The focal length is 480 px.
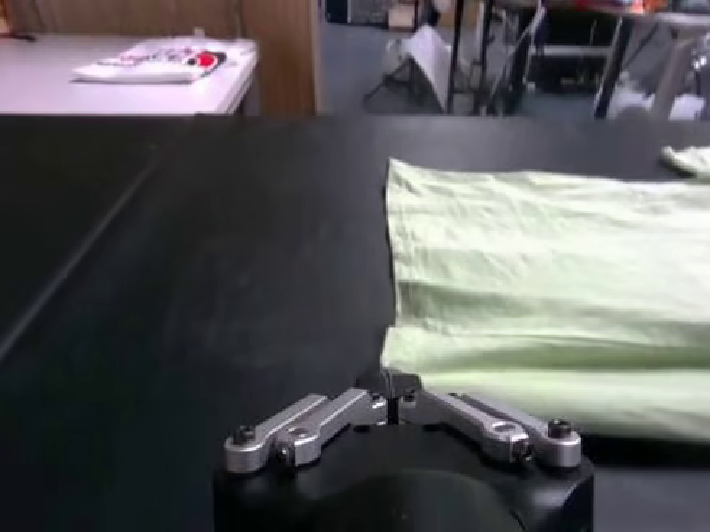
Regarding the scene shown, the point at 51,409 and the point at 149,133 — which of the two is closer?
the point at 51,409

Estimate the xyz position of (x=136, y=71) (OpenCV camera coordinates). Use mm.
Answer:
(-364, -324, 798)

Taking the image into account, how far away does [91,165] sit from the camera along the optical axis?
515 millimetres

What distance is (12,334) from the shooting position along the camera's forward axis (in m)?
0.303

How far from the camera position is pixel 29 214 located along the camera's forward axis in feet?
1.400

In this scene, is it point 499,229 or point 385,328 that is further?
point 499,229

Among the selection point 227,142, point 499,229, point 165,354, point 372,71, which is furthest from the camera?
point 372,71

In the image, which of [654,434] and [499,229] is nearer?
[654,434]

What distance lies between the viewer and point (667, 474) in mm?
223

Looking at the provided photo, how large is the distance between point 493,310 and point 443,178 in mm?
206

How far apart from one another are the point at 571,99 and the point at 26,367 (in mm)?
3888

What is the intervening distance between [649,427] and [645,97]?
2.943 meters

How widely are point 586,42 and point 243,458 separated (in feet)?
14.121

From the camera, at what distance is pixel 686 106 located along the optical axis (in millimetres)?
2517

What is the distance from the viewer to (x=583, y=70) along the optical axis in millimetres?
3761

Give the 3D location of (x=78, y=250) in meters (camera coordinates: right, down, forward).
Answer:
(-0.220, -0.012, 0.382)

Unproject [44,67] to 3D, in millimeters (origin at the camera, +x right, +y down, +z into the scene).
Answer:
(-554, -354, 856)

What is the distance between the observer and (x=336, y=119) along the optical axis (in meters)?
0.636

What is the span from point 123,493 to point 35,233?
0.911ft

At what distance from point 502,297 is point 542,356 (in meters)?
0.056

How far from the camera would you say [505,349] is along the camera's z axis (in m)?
0.279

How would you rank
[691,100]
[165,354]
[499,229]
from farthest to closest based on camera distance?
[691,100] > [499,229] > [165,354]

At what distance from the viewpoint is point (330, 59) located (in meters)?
4.390
